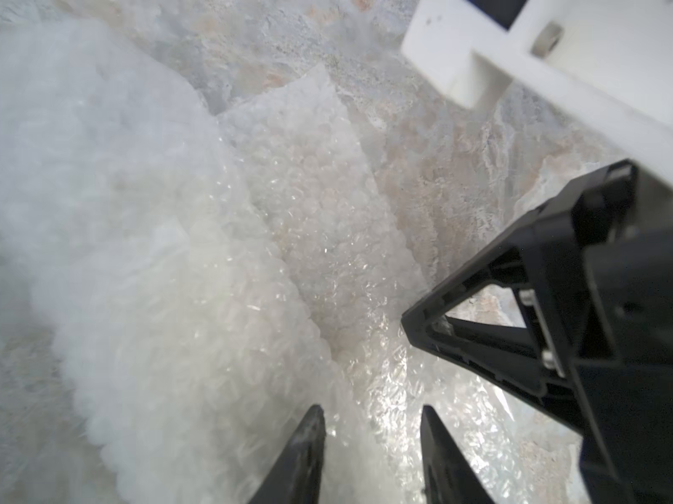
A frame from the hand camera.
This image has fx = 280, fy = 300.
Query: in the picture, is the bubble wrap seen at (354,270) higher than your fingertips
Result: yes
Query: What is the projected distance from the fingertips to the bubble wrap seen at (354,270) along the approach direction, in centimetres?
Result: 7.2
